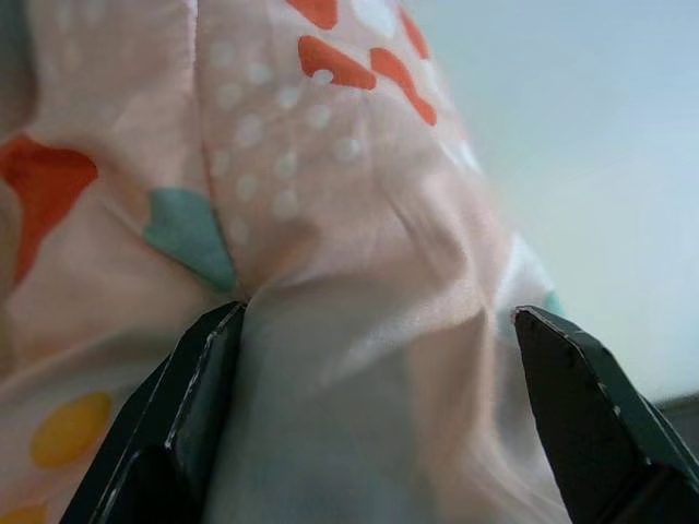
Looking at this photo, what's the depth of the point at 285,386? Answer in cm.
Somewhere near 9.6 centimetres.

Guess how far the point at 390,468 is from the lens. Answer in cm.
Close to 9.3 centimetres.

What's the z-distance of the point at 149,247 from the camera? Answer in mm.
Looks like 114 millimetres.

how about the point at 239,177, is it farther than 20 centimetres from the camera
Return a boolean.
false

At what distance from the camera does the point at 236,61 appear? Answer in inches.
Close to 4.7 inches.

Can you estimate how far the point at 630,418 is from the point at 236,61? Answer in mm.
It comes to 121 millimetres.

